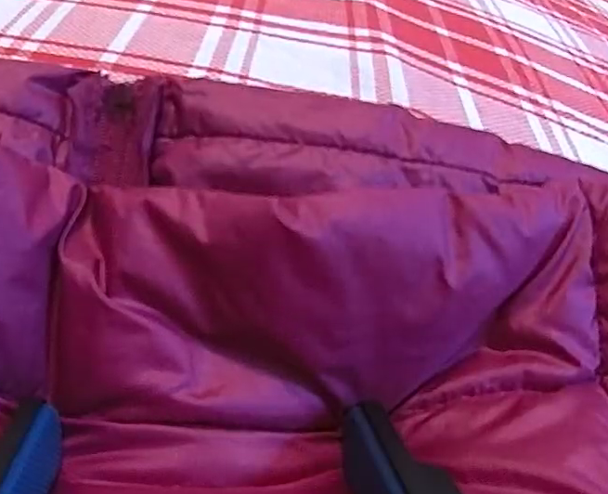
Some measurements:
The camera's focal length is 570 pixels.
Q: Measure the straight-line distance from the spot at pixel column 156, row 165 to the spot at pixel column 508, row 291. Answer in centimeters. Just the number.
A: 8.1
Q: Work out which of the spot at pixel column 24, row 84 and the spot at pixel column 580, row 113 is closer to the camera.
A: spot at pixel column 24, row 84
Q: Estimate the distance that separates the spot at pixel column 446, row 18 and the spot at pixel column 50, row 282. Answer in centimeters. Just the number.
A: 29.1
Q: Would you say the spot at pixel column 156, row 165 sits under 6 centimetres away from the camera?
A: no
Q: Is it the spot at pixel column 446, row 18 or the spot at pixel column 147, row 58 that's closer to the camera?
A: spot at pixel column 147, row 58
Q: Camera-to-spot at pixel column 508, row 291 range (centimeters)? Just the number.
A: 11.9
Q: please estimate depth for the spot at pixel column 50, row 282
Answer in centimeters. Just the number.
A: 10.7
